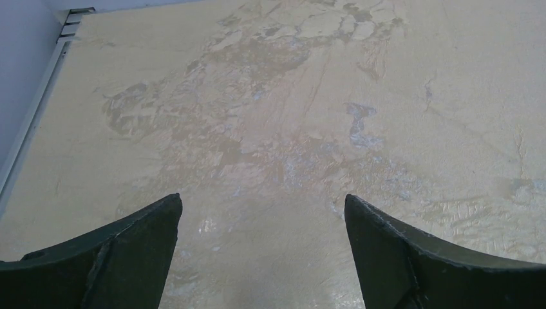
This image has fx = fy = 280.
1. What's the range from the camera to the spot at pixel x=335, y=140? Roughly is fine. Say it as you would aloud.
Twenty-eight centimetres
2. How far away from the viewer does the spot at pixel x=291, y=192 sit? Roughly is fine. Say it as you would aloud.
Twenty-five centimetres
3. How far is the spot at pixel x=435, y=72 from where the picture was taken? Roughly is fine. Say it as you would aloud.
Thirty-two centimetres
